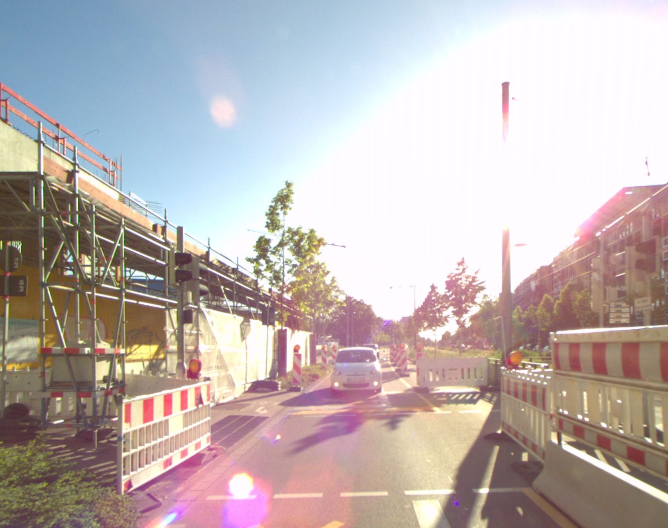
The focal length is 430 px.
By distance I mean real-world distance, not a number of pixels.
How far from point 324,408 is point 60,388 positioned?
636 centimetres

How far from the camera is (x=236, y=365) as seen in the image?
12368mm

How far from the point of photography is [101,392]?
638 centimetres

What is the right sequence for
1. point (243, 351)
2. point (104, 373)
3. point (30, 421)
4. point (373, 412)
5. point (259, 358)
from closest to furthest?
point (104, 373)
point (30, 421)
point (373, 412)
point (243, 351)
point (259, 358)

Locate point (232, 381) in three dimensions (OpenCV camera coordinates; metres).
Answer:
(-2.81, 3.29, 11.71)

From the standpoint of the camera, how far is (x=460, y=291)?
22264mm

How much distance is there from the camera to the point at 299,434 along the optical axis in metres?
7.69

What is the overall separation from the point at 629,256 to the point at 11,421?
33.6 feet

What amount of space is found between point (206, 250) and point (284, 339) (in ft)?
20.3

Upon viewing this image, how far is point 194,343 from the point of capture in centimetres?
972

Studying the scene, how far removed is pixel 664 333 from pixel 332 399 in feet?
189

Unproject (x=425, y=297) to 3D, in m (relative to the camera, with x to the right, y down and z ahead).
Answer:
(7.34, 2.69, 33.23)

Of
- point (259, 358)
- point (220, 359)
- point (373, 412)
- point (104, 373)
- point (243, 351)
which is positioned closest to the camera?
point (104, 373)

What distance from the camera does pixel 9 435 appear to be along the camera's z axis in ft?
20.8

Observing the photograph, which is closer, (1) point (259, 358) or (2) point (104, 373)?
(2) point (104, 373)

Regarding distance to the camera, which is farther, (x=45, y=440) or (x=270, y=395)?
(x=270, y=395)

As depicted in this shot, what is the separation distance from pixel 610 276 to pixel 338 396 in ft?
28.2

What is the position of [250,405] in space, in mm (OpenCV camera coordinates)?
(-2282, 3892, 11426)

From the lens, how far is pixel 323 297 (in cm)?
2545

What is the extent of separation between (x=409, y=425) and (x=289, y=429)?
7.98 ft

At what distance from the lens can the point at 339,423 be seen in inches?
341

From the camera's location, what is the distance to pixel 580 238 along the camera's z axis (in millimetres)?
76685

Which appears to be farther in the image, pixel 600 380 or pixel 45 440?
pixel 45 440
